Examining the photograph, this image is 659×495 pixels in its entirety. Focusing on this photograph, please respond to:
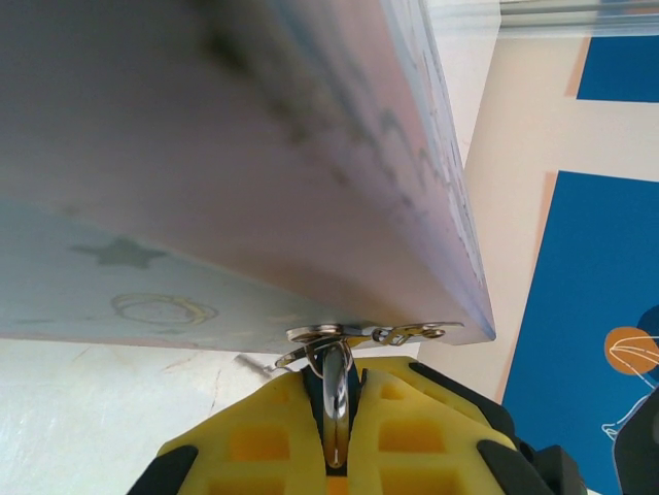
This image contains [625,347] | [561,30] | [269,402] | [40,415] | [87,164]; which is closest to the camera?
[87,164]

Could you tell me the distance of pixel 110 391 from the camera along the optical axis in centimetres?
14.8

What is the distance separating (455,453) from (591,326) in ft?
1.976

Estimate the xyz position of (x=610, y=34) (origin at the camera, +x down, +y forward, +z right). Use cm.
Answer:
(-31.0, 58.7, 41.0)

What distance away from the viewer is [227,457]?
6.1cm

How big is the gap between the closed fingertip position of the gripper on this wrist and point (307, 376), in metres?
0.011

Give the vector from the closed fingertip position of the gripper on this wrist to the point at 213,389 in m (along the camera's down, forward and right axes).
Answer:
(0.036, 0.107, -0.060)

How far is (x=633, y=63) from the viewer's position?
1.882 feet

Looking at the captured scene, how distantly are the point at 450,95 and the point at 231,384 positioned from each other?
39.6 cm

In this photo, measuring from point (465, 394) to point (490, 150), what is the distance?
1.909ft

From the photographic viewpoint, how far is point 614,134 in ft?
1.875

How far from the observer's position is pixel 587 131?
23.08 inches

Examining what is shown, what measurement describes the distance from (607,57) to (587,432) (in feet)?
1.748

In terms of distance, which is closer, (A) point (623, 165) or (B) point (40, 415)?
(B) point (40, 415)

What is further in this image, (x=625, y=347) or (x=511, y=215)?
(x=511, y=215)

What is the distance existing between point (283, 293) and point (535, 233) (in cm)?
61.3

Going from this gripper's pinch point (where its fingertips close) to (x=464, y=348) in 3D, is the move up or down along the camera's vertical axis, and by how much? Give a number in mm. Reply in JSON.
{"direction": "down", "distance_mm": 119}

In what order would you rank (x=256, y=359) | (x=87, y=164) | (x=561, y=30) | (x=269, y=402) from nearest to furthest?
(x=87, y=164) → (x=269, y=402) → (x=256, y=359) → (x=561, y=30)

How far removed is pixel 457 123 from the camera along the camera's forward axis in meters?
0.515

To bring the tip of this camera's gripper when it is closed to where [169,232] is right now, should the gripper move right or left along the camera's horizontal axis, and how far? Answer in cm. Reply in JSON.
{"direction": "left", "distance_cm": 2.0}

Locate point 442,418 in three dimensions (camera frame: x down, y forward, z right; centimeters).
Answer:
(3.0, 7.0, 2.0)

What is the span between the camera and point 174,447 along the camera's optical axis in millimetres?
63

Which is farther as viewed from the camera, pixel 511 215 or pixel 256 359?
pixel 511 215

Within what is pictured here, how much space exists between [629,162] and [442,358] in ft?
1.264

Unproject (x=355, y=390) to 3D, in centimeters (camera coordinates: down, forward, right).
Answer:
(2.9, 8.1, 0.5)

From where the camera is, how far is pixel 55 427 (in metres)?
0.133

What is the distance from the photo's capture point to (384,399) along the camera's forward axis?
78 millimetres
